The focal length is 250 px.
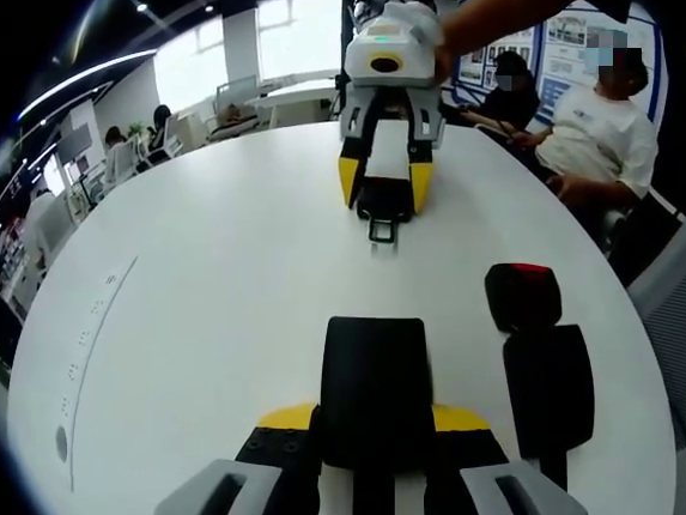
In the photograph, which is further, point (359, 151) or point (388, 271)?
point (359, 151)

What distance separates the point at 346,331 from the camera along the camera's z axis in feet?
0.369

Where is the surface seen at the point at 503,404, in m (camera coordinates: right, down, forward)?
(0.091, 0.082, 0.105)

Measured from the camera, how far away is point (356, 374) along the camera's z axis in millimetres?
98

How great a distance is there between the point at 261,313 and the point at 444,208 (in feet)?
0.664

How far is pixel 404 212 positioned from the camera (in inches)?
8.96

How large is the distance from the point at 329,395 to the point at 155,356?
0.502ft

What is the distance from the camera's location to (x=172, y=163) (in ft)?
1.789

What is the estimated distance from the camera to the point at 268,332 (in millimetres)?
158

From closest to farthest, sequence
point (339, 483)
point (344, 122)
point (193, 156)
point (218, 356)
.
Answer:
point (339, 483) → point (218, 356) → point (344, 122) → point (193, 156)

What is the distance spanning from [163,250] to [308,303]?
0.205 m

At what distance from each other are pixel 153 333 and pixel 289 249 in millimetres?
142

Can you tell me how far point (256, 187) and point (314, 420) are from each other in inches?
11.94

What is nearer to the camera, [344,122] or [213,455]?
[213,455]

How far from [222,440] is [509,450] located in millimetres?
163

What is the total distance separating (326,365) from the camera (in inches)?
4.09

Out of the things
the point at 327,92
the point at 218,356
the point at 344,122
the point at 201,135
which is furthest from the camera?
the point at 201,135

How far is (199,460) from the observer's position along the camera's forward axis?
9.4 centimetres

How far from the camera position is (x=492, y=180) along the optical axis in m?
0.303

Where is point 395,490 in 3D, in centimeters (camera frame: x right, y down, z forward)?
(2.3, 11.2, 8.2)

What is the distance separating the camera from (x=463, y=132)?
0.493 metres

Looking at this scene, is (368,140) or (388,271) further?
(368,140)

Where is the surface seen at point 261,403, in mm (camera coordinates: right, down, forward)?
(-49, 81, 123)
